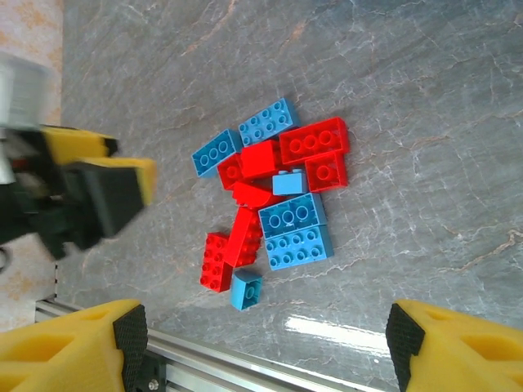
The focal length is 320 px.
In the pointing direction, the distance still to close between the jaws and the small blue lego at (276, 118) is 266 mm.
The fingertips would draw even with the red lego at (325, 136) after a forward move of 227 mm.
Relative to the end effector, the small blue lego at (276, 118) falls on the right.
